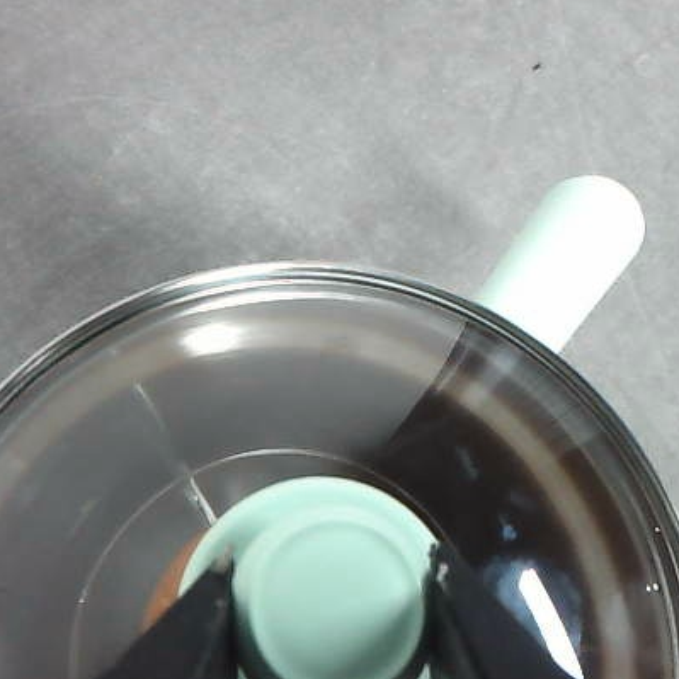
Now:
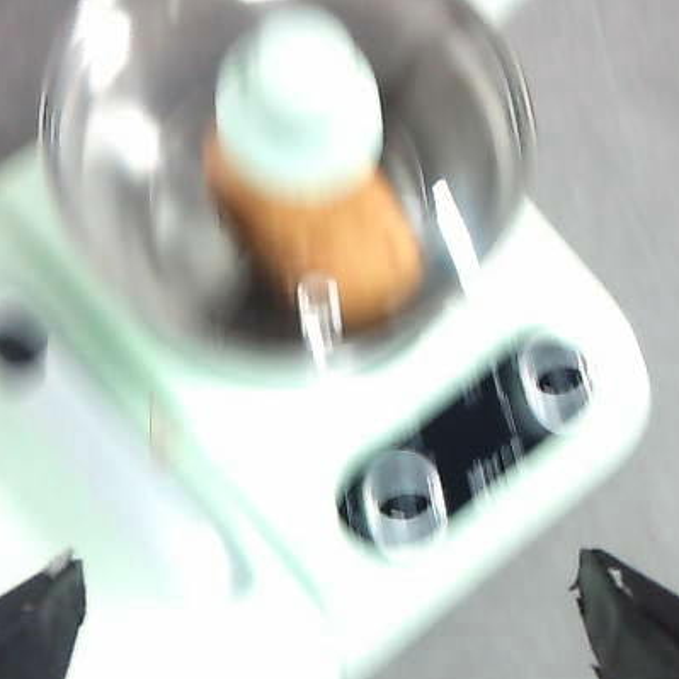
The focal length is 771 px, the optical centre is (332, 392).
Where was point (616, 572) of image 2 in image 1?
on the gripper
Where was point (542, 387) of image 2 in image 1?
out of view
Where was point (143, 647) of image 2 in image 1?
out of view
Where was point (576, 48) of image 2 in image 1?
[618, 331]
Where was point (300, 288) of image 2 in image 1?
out of view
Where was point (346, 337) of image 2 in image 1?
out of view
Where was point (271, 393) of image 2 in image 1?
out of view
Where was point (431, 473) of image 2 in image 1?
out of view
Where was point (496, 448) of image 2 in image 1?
out of view
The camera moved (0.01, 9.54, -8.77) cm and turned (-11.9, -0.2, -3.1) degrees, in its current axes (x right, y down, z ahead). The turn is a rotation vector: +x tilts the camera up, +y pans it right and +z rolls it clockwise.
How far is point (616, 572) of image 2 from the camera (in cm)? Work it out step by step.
Same point in image 1: it moves with the camera, so can't triangulate
Depth ~ 11.0 cm
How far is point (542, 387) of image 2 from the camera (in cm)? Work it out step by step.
Same point in image 1: out of view, so can't triangulate
Depth ~ 31.9 cm
